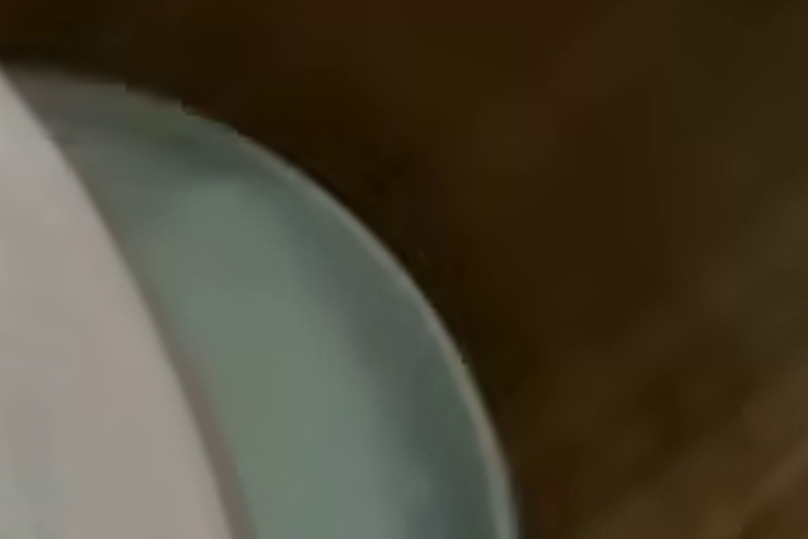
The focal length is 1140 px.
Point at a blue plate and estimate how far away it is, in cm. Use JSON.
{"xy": [379, 498], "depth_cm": 22.7}
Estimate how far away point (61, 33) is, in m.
0.225
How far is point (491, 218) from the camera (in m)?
0.217
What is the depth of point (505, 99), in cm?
21.4
